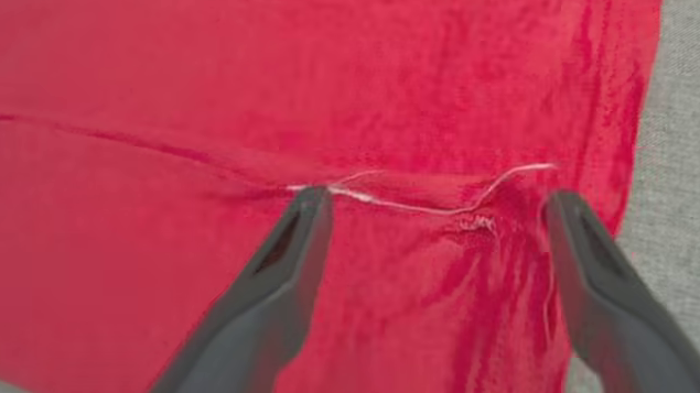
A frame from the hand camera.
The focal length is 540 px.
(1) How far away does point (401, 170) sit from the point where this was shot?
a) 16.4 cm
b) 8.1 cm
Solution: a)
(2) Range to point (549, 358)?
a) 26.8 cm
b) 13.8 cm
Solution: b)
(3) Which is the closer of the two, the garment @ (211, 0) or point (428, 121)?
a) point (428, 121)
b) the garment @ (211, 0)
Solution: a)
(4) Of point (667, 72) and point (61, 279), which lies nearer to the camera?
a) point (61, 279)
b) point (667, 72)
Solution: b)
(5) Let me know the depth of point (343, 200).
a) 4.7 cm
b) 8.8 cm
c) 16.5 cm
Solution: c)
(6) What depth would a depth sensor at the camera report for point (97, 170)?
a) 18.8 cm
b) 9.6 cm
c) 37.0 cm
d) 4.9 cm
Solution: a)
